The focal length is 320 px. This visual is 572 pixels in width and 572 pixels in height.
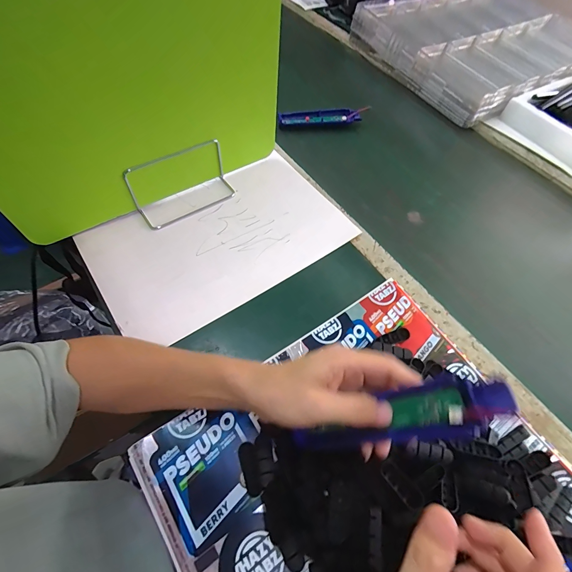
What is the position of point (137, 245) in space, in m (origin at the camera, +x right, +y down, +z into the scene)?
(-0.218, -0.059, 0.465)

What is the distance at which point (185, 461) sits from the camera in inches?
12.50

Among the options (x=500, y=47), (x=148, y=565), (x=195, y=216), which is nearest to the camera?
(x=148, y=565)

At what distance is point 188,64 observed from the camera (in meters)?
0.319

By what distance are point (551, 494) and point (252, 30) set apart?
59.7 cm

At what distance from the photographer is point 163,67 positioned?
0.287 meters

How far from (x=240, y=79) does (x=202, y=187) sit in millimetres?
173

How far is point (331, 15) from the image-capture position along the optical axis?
94.3 cm

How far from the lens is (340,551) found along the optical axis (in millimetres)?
266

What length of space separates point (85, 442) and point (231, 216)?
24.82 inches

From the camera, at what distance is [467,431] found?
21.7cm

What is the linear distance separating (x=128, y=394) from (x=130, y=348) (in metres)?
0.046

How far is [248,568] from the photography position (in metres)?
0.281

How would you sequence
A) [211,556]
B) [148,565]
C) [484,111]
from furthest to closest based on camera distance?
[484,111] > [148,565] > [211,556]

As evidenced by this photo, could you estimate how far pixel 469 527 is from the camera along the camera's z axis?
0.700 ft

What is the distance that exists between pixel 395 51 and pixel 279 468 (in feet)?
2.931

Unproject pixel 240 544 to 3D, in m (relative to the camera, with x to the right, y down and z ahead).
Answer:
(-0.042, 0.236, 0.289)

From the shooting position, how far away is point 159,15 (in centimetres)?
20.8

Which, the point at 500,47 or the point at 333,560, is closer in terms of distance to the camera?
the point at 333,560

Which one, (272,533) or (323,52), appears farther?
(323,52)

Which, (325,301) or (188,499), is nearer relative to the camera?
(188,499)

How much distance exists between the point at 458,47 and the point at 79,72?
0.921 m

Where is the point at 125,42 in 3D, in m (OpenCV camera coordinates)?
(-0.103, -0.157, 0.204)
